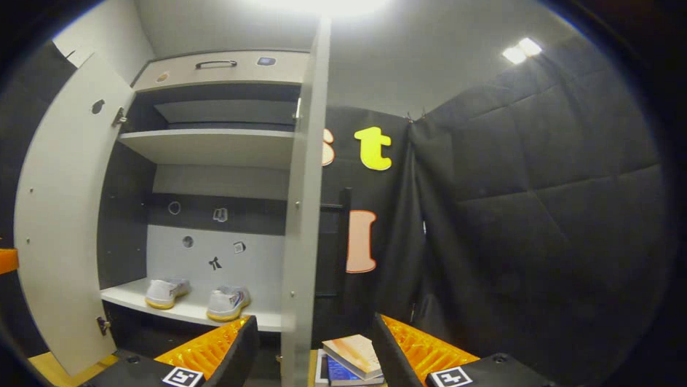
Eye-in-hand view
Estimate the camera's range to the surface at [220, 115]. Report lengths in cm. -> Around 60.7 cm
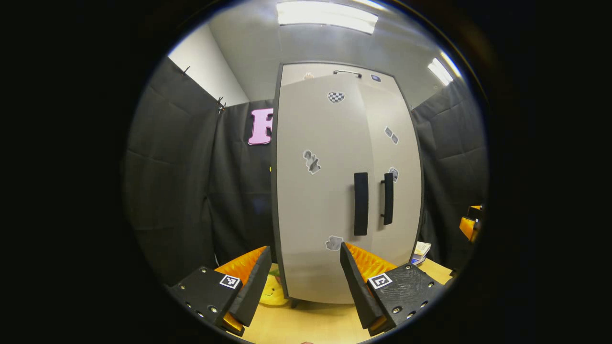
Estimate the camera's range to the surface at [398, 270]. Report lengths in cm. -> Around 6.5 cm
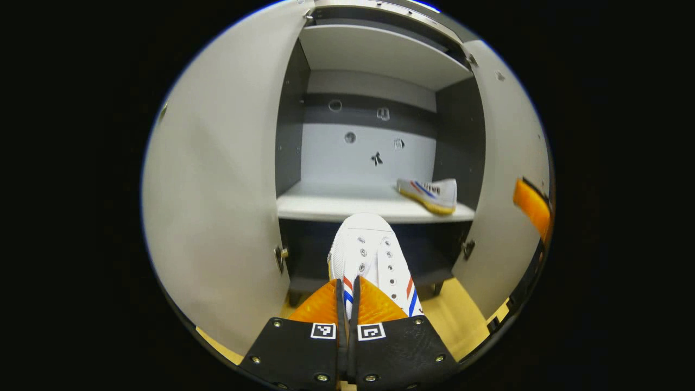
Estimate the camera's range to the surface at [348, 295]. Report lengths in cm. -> Around 10.6 cm
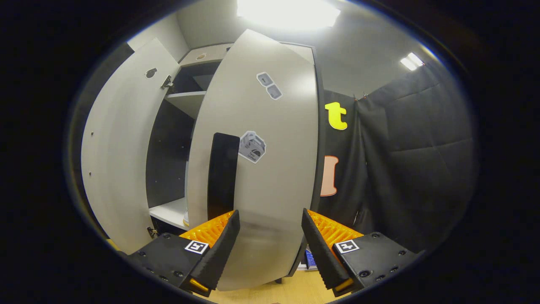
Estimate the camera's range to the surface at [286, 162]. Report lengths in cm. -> Around 27.5 cm
